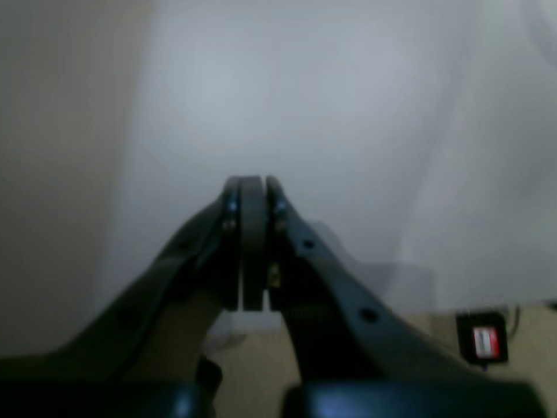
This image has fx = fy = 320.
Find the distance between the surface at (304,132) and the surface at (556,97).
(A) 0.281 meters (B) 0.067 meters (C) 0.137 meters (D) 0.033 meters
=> (C) 0.137 meters
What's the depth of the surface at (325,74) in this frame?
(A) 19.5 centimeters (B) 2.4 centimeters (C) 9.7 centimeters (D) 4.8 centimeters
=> (A) 19.5 centimeters
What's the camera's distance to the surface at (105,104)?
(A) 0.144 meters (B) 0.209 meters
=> (B) 0.209 meters
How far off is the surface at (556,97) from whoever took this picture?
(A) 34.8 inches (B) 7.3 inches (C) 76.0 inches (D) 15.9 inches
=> (B) 7.3 inches
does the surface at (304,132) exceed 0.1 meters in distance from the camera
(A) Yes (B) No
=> (A) Yes
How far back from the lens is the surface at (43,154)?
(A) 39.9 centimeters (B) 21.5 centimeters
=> (B) 21.5 centimeters
